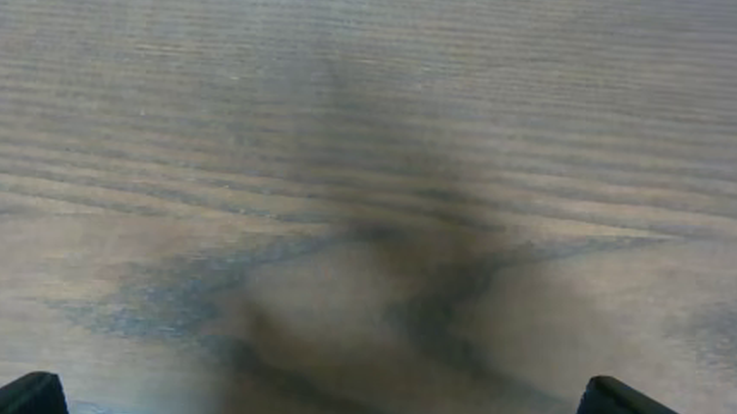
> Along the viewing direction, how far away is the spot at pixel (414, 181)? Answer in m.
0.224 meters
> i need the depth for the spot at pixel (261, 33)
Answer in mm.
246 millimeters
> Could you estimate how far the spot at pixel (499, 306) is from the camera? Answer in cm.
20.8 centimeters
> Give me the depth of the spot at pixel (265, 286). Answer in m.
0.201 meters
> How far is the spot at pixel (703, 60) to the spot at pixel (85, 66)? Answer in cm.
27.5 centimeters
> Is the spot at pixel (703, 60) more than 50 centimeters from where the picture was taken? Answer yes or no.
no
